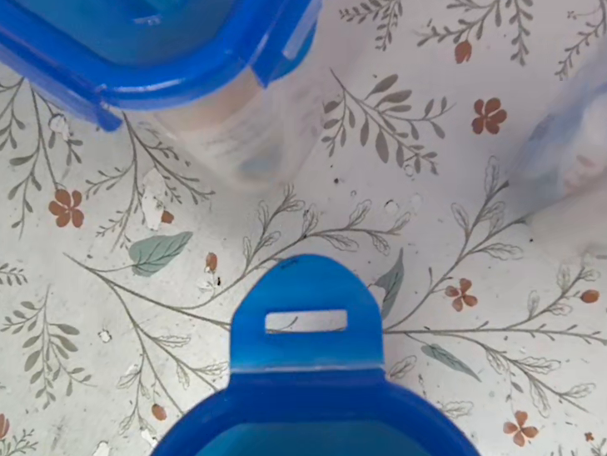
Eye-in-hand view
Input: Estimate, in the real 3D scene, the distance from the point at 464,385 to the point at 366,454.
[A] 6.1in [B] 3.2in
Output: [A] 6.1in
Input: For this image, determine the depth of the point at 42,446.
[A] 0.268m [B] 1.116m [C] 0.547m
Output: [A] 0.268m
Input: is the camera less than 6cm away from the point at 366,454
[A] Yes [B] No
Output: [B] No
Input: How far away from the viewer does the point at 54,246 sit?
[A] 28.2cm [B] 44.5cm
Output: [A] 28.2cm
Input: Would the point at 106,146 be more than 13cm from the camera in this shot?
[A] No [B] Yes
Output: [B] Yes
